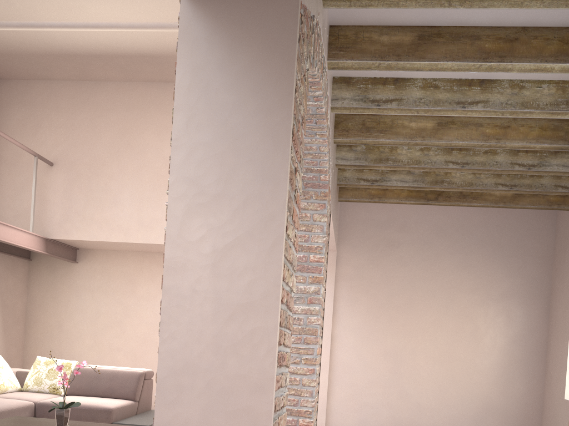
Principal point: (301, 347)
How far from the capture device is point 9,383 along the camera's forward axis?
17.1ft

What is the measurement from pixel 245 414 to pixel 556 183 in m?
4.41

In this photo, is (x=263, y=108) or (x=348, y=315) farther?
(x=348, y=315)

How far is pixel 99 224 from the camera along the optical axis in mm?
6394

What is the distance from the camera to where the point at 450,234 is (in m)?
5.98

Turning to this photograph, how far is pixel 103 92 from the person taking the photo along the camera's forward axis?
20.9 ft

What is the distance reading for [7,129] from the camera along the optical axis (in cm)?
650

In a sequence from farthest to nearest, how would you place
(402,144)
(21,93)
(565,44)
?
1. (21,93)
2. (402,144)
3. (565,44)

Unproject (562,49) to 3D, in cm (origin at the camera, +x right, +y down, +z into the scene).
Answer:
(138, -158, 268)

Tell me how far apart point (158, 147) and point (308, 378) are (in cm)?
414

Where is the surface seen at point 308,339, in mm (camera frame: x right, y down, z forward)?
(50, -62, 3813)

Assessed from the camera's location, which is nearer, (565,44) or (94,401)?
(565,44)

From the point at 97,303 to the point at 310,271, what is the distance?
175 inches

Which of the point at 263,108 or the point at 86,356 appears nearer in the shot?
the point at 263,108

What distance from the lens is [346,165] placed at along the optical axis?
442 centimetres

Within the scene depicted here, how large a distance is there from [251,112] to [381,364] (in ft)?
15.4

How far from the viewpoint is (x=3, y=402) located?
461cm

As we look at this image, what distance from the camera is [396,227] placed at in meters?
6.04

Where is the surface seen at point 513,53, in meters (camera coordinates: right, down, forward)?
(1.14, -1.58, 2.70)

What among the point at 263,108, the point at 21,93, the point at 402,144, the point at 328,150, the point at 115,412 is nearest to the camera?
the point at 263,108

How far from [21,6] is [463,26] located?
4589mm

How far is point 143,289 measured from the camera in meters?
7.05

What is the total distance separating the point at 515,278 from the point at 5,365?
5752mm
